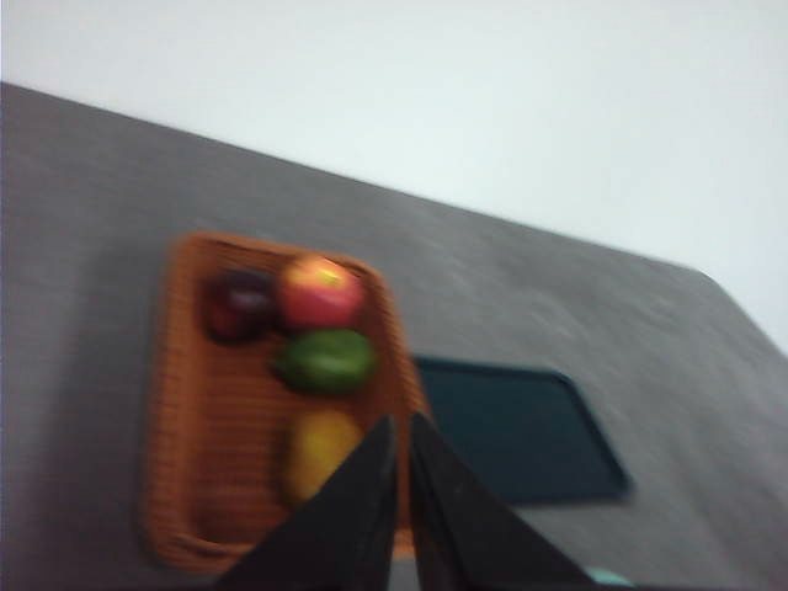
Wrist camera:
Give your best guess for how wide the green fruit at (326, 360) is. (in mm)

About 53 mm.

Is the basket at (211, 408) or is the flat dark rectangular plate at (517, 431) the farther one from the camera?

It's the flat dark rectangular plate.

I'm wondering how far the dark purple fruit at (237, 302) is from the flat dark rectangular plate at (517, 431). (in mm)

Around 302 mm, point to point.

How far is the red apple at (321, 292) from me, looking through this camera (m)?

Approximately 0.474 m.

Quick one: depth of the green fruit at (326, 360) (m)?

About 0.445 m from the camera.

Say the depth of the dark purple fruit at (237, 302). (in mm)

446 mm, roughly.

